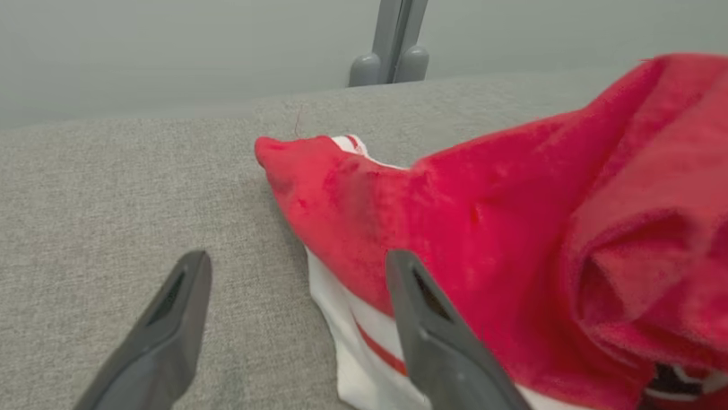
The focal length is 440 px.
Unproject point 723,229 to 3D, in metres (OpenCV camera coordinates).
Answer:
(0.064, 0.004, 0.085)

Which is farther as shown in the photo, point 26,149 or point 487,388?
point 26,149

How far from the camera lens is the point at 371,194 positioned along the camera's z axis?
13.9 centimetres

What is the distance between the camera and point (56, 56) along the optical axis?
44.9 cm

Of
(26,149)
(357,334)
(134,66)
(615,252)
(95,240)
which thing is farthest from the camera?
(134,66)

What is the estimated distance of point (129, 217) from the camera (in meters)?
0.185

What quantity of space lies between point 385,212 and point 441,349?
2.52 inches

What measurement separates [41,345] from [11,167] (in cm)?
12.0

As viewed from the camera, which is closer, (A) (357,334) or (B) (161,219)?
(A) (357,334)

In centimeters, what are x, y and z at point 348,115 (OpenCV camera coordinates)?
(-1.0, -5.3, 26.9)

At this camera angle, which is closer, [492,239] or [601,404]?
[601,404]

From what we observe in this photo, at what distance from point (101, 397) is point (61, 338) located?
4.09 inches

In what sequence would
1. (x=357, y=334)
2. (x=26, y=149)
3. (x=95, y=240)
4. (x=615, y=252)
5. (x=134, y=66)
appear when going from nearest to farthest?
(x=615, y=252) → (x=357, y=334) → (x=95, y=240) → (x=26, y=149) → (x=134, y=66)

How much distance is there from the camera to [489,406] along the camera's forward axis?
0.067 m

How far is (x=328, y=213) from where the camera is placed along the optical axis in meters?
0.151

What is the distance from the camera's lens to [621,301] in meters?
0.096

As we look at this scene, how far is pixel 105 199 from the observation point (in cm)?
19.2

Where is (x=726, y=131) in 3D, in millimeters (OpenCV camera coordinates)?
(79, -16, 105)

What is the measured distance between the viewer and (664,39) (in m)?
0.761

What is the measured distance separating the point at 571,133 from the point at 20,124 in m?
0.582

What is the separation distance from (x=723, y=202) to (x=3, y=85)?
0.603 metres

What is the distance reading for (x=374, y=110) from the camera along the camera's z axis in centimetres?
27.4

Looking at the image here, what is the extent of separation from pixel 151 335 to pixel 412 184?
91mm
